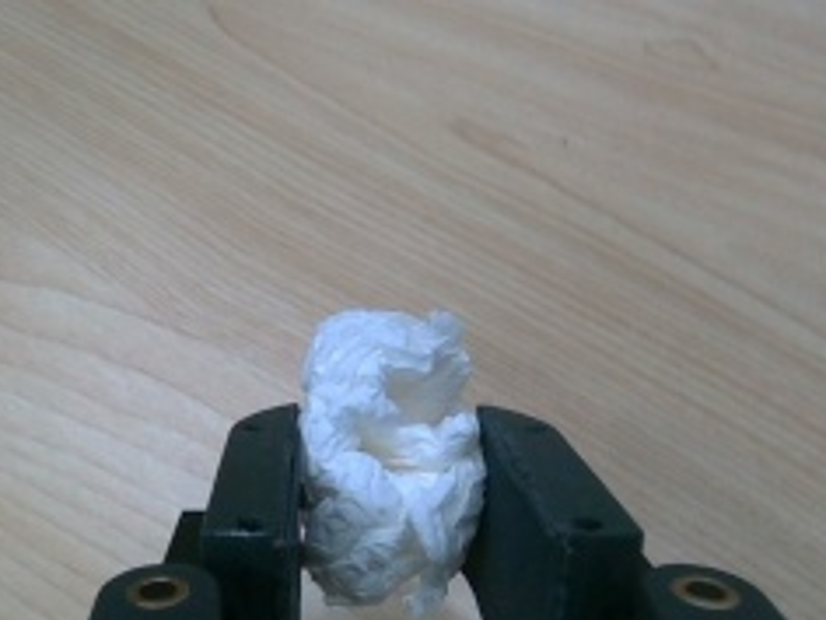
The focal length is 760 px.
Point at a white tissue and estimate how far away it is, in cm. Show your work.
Pixel: (393, 464)
Endpoints: (306, 462), (481, 462)
Size in the image = 481 - 306 = 175 px
Actual size ≈ 2.2 cm
Distance from the camera = focal length × actual size / size in the image = 760 × 2.2 / 175 = 9.6 cm
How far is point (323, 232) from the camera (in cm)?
19.4
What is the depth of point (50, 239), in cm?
20.1
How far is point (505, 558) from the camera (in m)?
0.087
